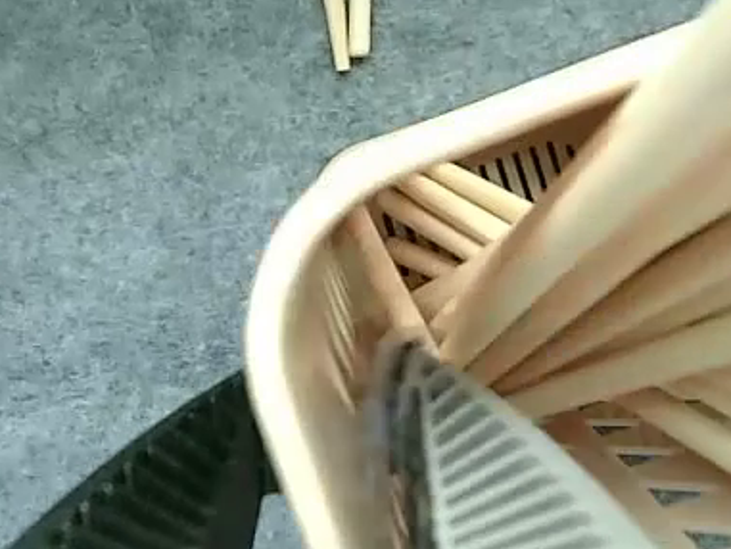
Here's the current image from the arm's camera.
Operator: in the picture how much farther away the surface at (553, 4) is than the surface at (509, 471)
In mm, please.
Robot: 82 mm
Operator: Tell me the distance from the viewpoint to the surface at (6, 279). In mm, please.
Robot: 199 mm
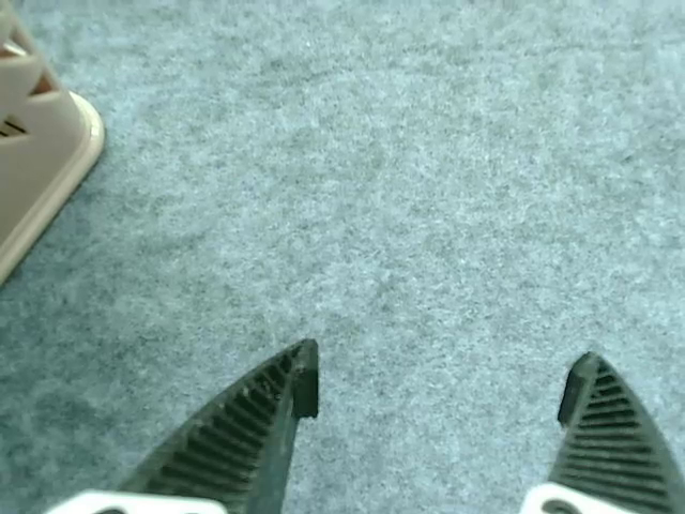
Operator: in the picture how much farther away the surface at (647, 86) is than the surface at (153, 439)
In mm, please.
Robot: 58 mm
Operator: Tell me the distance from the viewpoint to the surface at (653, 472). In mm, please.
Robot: 71 mm
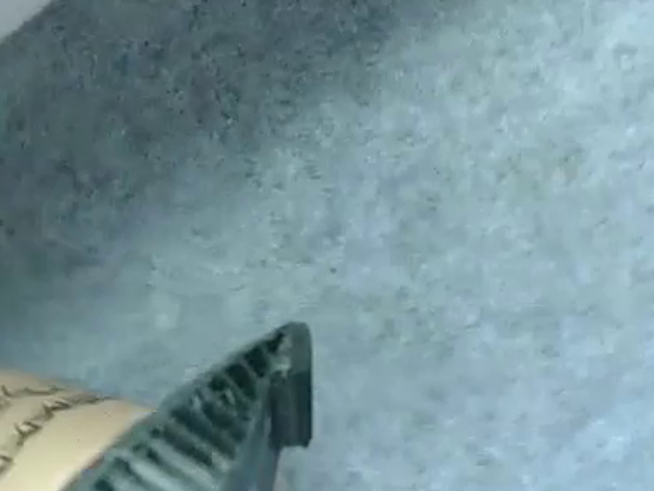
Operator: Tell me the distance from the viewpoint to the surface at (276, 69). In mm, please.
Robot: 273 mm
